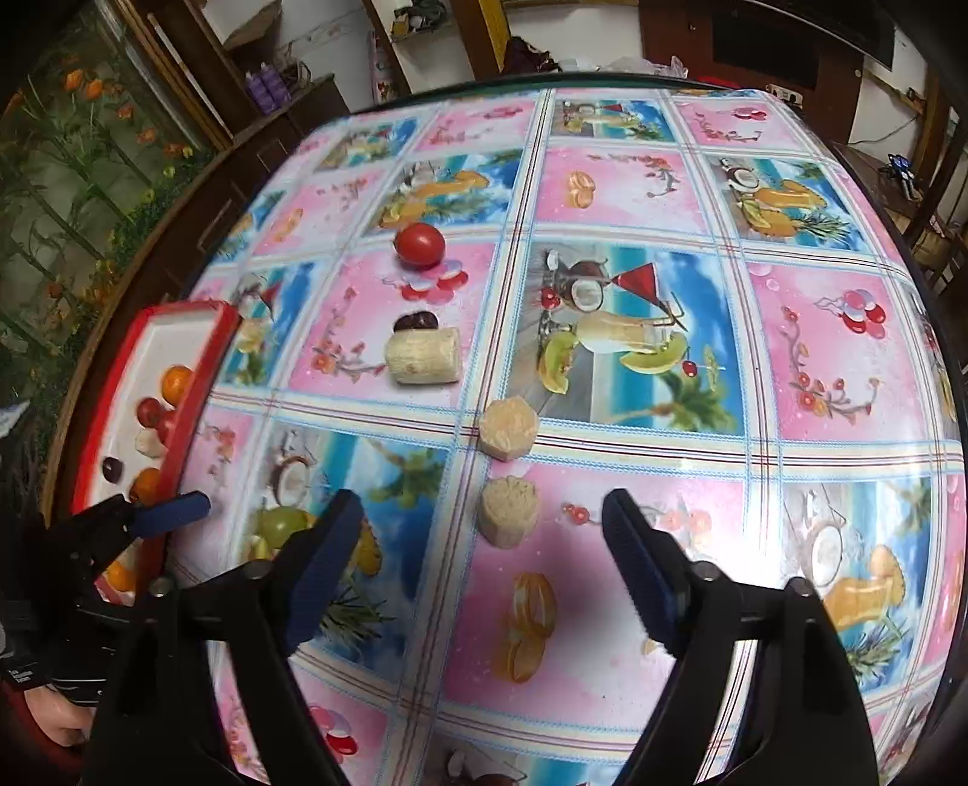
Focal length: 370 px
1. If you rotated this photo by 180 degrees, would the beige chunk @ (509,500) be the lower of the two, compared with the tomato @ (418,243)?
No
2. Leaving out the nearer of the beige chunk @ (509,500) and the tomato @ (418,243) to the camera, is the beige chunk @ (509,500) the one left?
No
